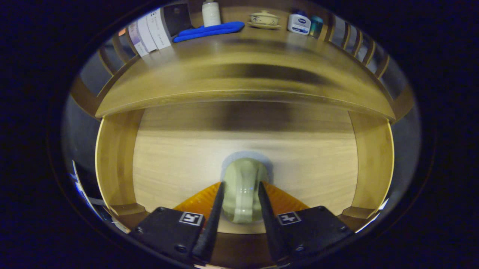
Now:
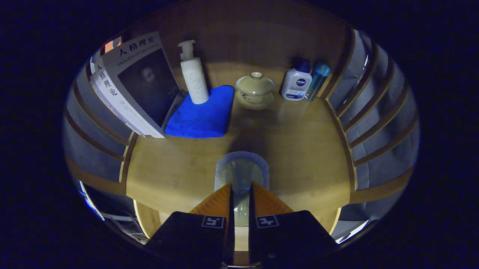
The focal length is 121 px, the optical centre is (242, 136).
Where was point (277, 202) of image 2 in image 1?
on the gripper
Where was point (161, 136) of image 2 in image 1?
[168, 44]
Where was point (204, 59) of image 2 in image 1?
[221, 5]
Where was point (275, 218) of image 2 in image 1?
on the gripper
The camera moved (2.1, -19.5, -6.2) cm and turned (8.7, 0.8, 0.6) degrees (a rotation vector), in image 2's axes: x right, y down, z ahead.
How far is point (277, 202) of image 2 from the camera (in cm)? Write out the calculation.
Match in image 1: it moves with the camera, so can't triangulate
Depth ~ 9.0 cm
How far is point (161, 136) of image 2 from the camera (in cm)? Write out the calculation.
Match in image 1: (168, 44)
Lens distortion: too large to triangulate
Depth ~ 22.5 cm
